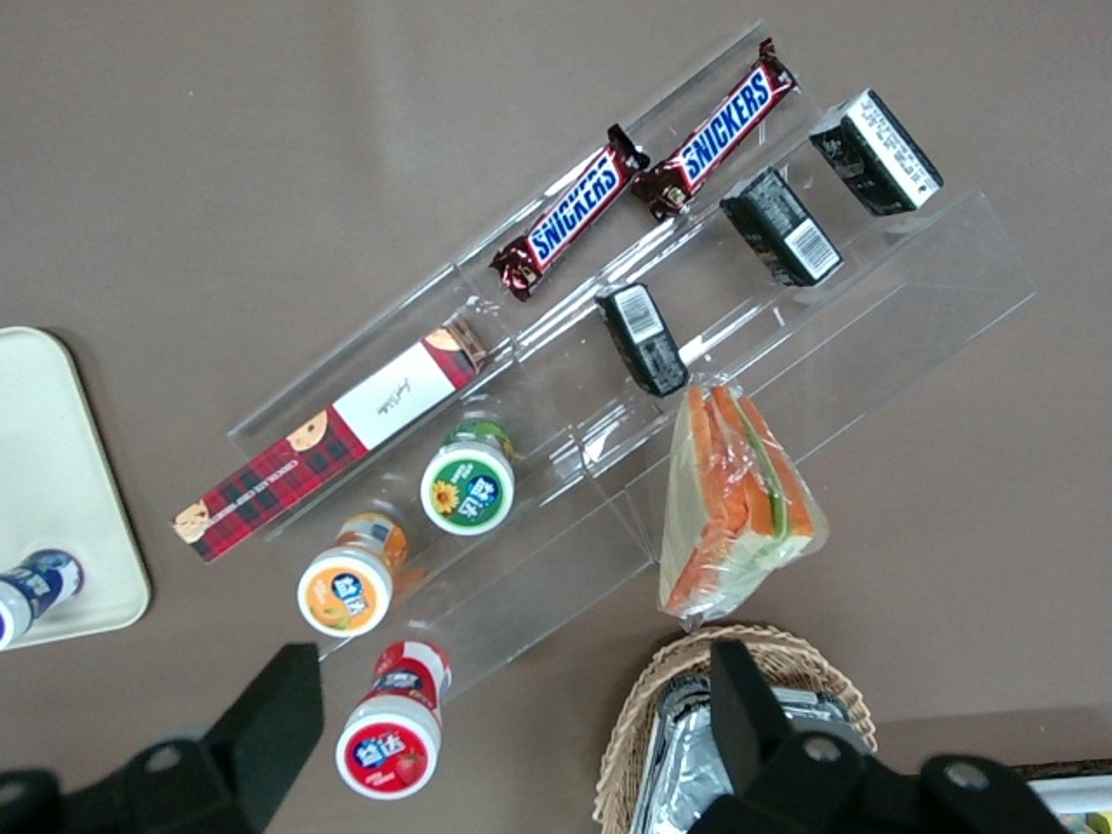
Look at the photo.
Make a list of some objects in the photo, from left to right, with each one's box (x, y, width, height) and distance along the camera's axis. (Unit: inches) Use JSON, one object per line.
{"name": "white tray", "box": [0, 327, 151, 321], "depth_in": 22.0}
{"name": "chocolate bar", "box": [172, 316, 313, 245], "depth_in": 17.6}
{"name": "chocolate bar", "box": [490, 125, 160, 176], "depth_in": 19.3}
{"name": "wicker basket", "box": [594, 626, 282, 208], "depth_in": 23.5}
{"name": "chocolate bar", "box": [596, 283, 94, 115], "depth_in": 16.3}
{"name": "silver foil packet", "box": [631, 674, 238, 160], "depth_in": 21.0}
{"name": "chocolate bar", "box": [632, 40, 164, 181], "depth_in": 19.2}
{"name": "wrapped sandwich", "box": [660, 386, 167, 234], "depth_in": 12.9}
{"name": "chocolate bar", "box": [719, 169, 124, 118], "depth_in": 15.6}
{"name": "chocolate bar", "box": [810, 89, 133, 126], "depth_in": 15.2}

